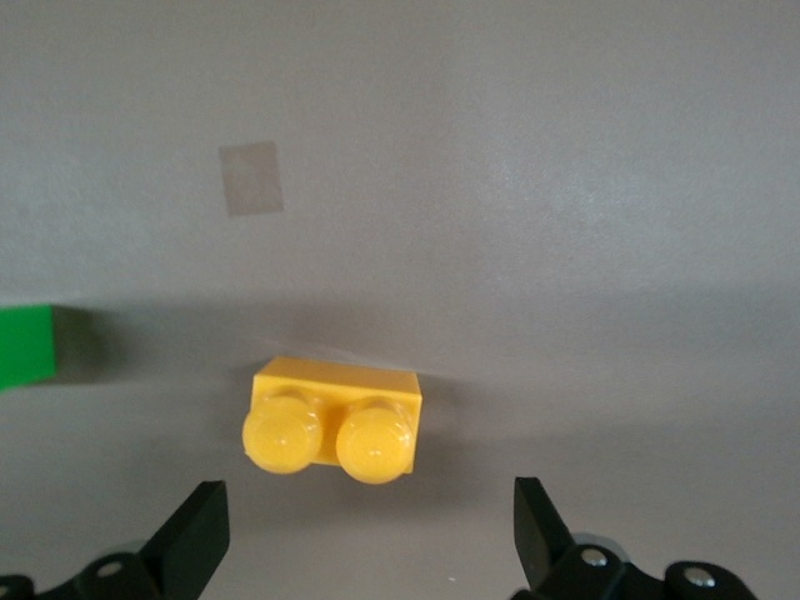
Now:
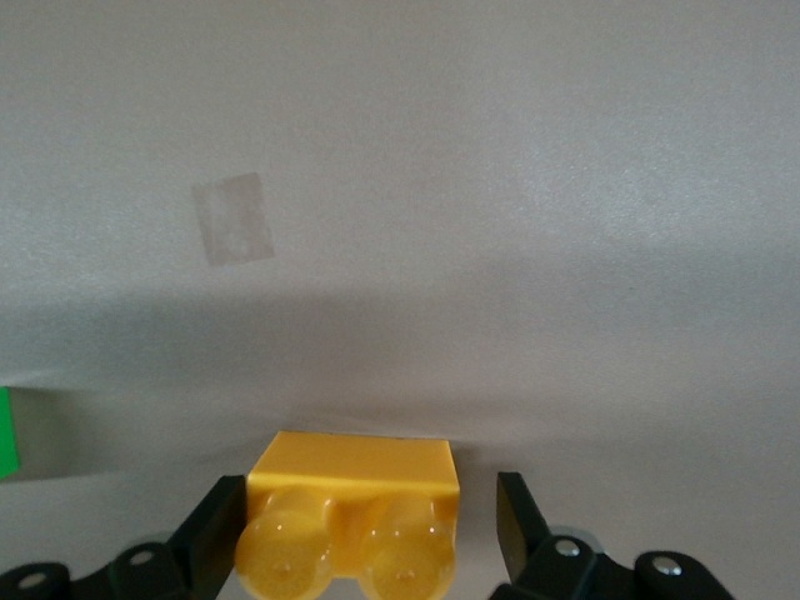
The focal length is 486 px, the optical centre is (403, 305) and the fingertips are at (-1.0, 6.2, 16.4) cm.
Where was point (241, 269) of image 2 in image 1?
[255, 219]
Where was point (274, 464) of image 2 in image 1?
[274, 371]
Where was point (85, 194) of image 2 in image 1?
[129, 147]
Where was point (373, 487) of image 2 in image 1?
[352, 392]
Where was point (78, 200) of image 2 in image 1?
[122, 152]
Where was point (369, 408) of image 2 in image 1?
[353, 342]
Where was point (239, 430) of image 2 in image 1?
[244, 354]
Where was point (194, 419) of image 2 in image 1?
[207, 342]
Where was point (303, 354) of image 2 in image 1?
[301, 294]
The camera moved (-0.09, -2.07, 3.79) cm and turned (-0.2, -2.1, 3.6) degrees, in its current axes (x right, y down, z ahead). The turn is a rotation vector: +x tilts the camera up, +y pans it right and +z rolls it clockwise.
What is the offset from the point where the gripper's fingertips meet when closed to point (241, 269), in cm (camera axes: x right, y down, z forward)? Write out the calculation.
Same point in image 1: (255, 219)
Lens distortion: small
With the camera's turn undone = (255, 219) rotated by (0.2, 2.1, -3.6) degrees = (269, 227)
Parallax in y = 227 - 269 = -42 px
Pixels from centre = 227 - 305 = -78 px
Depth = (focal length · move down - pixels from centre · move ahead) / parallax = (486 · (-2.07) - (-78) · 3.79) / (-42) = (-1006.02 - (-295.62)) / (-42) = -710.4 / (-42) = 16.9 cm
Right of the camera = (x - centre x) · depth / focal length = (241 - 403) · 16.9 / 486 = -5.6 cm
Down from the camera = (y - centre y) · depth / focal length = (269 - 305) · 16.9 / 486 = -1.3 cm
Offset = (right, down, depth) - fingertips = (-5.6, -1.3, 16.9) - (-1.0, 6.2, 16.4) = (-4.6, -7.5, 0.5) cm
Between the fingers? no
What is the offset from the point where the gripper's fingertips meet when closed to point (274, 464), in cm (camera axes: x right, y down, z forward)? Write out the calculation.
Same point in image 1: (274, 371)
Lens distortion: small
With the camera's turn undone = (274, 371) rotated by (0.2, 2.1, -3.6) degrees = (297, 376)
Parallax in y = 376 - 464 = -88 px
Pixels from centre = 376 - 305 = 71 px
Depth = (focal length · move down - pixels from centre · move ahead) / parallax = (486 · (-2.07) - 71 · 3.79) / (-88) = (-1006.02 - 269.09) / (-88) = -1275.11 / (-88) = 14.5 cm
Right of the camera = (x - centre x) · depth / focal length = (274 - 403) · 14.5 / 486 = -3.8 cm
Down from the camera = (y - centre y) · depth / focal length = (464 - 305) · 14.5 / 486 = 4.7 cm
Offset = (right, down, depth) - fingertips = (-3.8, 4.7, 14.5) - (-1.0, 6.2, 16.4) = (-2.8, -1.5, -1.9) cm
Between the fingers? maybe
